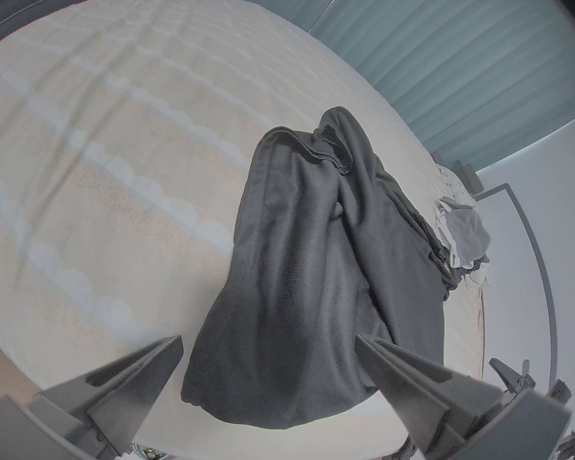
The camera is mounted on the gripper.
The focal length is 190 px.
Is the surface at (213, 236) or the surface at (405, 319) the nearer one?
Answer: The surface at (213, 236)
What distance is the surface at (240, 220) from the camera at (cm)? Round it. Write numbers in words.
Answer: Thirteen centimetres
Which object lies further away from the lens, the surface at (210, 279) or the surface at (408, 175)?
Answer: The surface at (408, 175)
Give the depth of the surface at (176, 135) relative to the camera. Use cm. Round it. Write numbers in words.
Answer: Thirteen centimetres
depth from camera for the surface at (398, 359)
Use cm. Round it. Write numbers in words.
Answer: Six centimetres
